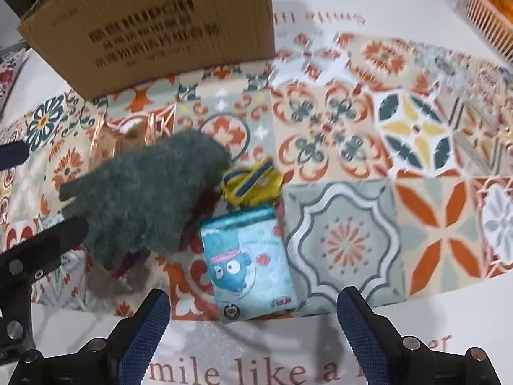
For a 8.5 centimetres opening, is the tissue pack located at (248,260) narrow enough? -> yep
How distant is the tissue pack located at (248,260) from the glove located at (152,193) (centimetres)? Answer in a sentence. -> Measured point to point, the glove located at (152,193) and the tissue pack located at (248,260) are 7.5 centimetres apart.
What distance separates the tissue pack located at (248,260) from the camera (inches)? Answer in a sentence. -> From the viewpoint of this photo, the tissue pack located at (248,260) is 6.4 inches away.
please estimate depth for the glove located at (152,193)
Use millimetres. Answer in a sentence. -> In this image, the depth of the glove located at (152,193) is roughly 156 millimetres.
